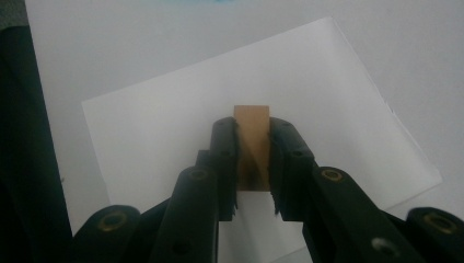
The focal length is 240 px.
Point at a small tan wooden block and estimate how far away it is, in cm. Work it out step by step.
Position in the image: (250, 115)
Opposite edges: (252, 105), (252, 190)
Size in the image = 190 - 105 = 85 px
Physical size ~ 3.5 cm
Depth = focal length * physical size / size in the image = 240 * 3.5 / 85 = 9.9 cm
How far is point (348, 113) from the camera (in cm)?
12.5
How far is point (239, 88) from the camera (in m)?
0.13
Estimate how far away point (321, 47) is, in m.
0.13
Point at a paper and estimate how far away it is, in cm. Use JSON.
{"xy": [297, 72], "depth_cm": 12.9}
